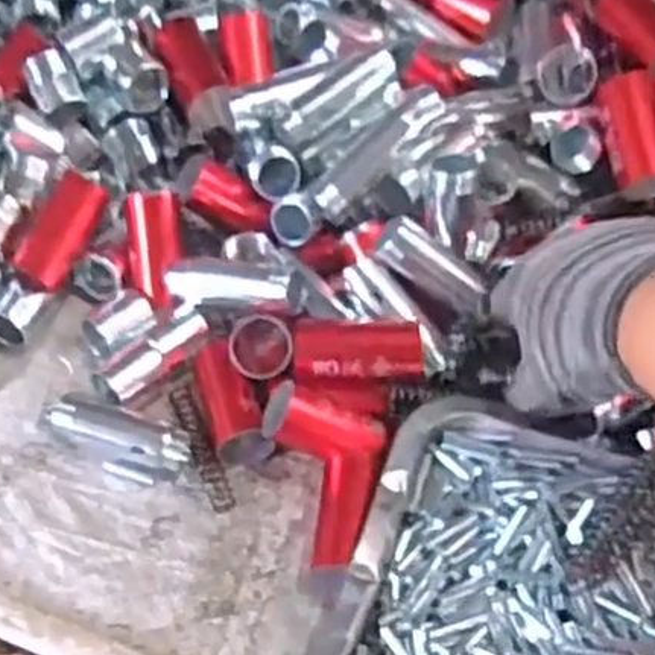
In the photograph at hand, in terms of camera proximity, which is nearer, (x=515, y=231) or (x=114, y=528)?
(x=114, y=528)

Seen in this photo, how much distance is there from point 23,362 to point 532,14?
38.4 centimetres

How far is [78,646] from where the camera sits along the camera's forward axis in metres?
0.436

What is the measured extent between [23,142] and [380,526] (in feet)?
0.987

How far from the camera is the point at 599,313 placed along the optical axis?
1.443ft

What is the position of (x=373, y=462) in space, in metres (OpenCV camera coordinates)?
(0.022, 0.065, 0.490)

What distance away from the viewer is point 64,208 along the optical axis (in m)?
0.556

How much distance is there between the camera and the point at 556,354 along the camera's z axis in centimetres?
46.9

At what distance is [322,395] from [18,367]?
0.558ft

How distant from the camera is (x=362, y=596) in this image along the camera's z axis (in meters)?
0.446

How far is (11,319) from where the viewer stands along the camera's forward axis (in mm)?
544

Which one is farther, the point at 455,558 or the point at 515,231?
the point at 515,231

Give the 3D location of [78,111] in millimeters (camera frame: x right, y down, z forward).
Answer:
(-144, -123, 598)

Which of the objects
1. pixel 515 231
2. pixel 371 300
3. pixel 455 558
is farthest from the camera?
pixel 515 231

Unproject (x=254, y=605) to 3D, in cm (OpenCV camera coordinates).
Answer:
(-3.4, 13.0, 46.7)

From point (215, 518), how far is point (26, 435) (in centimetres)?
11.2

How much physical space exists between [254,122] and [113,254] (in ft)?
0.348

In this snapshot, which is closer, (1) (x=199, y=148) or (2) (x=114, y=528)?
(2) (x=114, y=528)

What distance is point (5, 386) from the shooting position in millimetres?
537

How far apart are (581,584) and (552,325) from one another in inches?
4.51

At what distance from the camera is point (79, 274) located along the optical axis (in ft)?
1.913

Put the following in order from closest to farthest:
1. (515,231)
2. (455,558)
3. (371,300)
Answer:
(455,558)
(371,300)
(515,231)

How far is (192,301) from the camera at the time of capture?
21.72 inches
